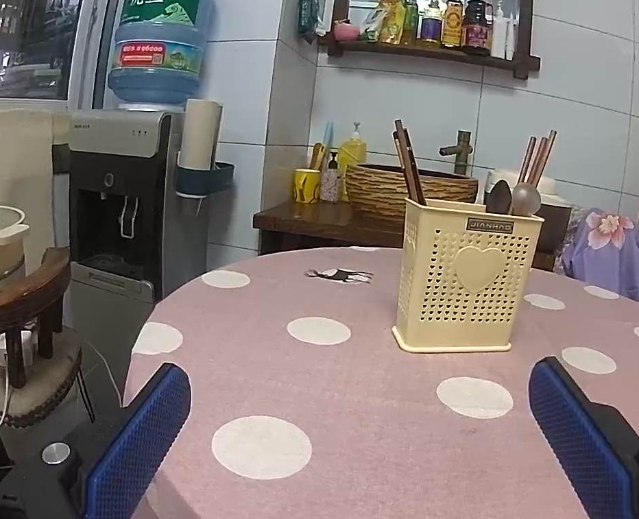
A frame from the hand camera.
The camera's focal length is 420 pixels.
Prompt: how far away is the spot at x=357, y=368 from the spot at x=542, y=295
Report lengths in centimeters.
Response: Estimated: 41.1 centimeters.

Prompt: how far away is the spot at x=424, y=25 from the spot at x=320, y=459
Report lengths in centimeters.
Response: Estimated: 136.0 centimeters.

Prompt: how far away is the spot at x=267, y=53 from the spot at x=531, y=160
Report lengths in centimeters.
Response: Estimated: 85.2 centimeters.

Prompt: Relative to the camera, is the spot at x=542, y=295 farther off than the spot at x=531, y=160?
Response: yes

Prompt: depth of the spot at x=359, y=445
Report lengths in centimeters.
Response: 28.6 centimeters or so.

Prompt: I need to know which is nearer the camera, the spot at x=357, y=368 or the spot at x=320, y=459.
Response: Going with the spot at x=320, y=459.

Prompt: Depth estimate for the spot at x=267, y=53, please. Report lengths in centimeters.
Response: About 105.6 centimeters from the camera.

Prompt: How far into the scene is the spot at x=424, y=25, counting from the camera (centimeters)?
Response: 121.3 centimeters from the camera.

